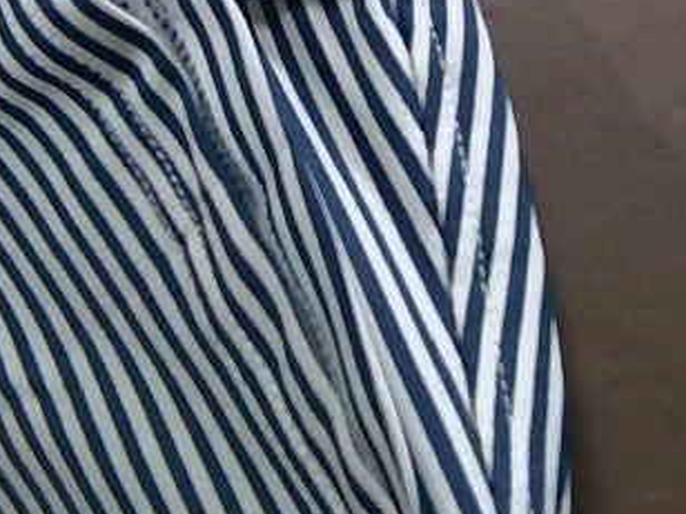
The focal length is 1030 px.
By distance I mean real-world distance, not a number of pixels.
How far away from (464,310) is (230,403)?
0.158ft

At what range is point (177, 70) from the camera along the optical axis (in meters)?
0.20

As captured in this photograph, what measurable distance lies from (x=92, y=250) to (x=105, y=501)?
4.8cm

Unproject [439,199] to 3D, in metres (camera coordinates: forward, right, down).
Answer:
(0.190, 0.018, -0.011)

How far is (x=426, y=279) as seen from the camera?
187 millimetres

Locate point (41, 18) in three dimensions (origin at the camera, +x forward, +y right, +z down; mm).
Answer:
(199, -58, -46)

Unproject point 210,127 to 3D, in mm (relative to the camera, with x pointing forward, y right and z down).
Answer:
(195, -25, -25)

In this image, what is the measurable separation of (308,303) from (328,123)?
34mm

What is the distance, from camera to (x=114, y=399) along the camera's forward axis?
0.20m

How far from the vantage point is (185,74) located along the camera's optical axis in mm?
196

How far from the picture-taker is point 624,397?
190 millimetres

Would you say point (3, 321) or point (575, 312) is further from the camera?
point (3, 321)

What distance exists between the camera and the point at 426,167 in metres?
0.19

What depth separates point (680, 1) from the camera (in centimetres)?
18.4

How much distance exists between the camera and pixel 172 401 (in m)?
0.20

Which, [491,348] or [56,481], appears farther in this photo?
[56,481]

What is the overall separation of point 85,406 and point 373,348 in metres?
0.06

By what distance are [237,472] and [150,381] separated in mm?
25

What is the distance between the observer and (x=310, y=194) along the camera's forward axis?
186 millimetres

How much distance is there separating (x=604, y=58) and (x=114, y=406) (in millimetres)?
115

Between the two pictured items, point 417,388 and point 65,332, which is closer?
point 417,388
